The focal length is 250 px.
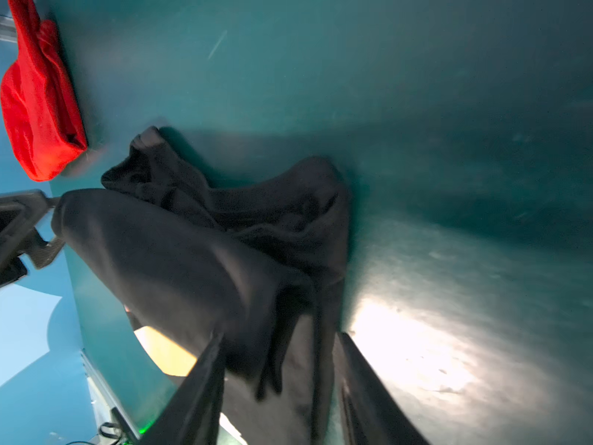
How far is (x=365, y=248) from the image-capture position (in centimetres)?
13.4

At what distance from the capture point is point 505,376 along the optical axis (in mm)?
115

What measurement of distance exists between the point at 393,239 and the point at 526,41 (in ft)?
0.263

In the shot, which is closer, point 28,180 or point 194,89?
point 194,89

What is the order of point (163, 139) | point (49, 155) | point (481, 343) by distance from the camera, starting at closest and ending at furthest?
point (481, 343), point (163, 139), point (49, 155)

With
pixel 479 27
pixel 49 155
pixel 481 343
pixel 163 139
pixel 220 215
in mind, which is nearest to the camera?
pixel 479 27

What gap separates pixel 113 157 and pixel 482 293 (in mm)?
359

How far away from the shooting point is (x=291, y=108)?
138 millimetres

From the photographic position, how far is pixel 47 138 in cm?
30.9

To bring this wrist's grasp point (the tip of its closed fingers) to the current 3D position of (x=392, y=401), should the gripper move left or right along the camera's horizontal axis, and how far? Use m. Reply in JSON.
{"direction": "right", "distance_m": 0.033}

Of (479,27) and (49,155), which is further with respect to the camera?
(49,155)

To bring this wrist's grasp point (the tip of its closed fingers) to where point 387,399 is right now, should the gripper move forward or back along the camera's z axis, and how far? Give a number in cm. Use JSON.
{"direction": "back", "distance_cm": 2.8}

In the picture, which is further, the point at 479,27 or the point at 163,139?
the point at 163,139

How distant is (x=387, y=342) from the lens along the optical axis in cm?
14.1

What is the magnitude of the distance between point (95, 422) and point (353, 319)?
3.348 ft

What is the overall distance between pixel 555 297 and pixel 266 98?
15.3 centimetres

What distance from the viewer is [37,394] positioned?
0.605 meters

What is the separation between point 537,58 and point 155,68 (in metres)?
0.241

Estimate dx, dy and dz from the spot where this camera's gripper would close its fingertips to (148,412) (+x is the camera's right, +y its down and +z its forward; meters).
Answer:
(-0.245, 0.256, 0.323)

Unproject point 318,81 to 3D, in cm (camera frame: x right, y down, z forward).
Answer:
(1.1, -6.8, 12.6)

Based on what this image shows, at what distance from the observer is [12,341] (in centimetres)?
53.7

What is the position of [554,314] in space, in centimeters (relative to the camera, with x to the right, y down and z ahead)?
(9.3, 3.1, 10.1)

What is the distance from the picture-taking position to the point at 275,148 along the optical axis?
0.150 metres

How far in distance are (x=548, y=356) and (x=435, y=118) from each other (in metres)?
0.095

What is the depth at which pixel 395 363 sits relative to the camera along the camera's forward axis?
0.462 feet

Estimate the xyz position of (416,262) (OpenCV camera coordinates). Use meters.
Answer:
(0.055, 0.017, 0.122)

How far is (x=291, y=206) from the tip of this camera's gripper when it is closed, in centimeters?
7.4
